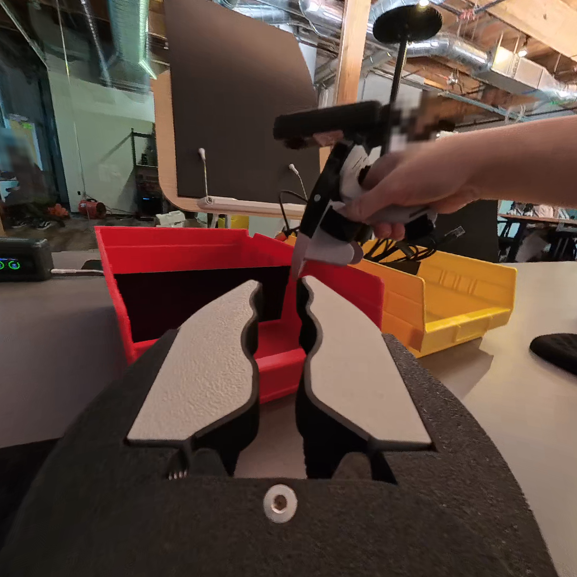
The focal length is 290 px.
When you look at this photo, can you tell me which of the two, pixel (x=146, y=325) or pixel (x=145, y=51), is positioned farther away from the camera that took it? Probably pixel (x=145, y=51).
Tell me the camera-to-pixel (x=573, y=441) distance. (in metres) Its depth is about 0.238 m.
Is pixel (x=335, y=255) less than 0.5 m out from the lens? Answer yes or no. Yes
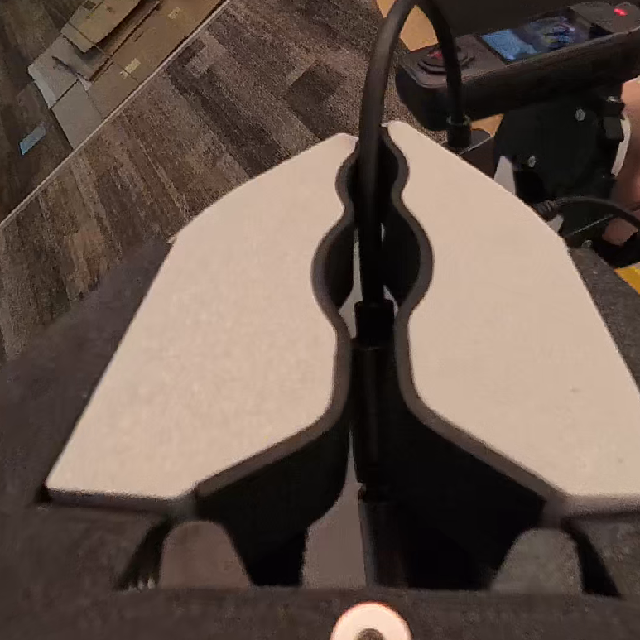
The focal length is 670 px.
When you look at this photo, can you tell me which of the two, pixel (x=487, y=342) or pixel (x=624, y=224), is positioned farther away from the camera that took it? Probably pixel (x=624, y=224).
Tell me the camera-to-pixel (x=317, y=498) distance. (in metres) Its depth is about 0.079 m.
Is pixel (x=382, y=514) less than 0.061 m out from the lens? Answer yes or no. No
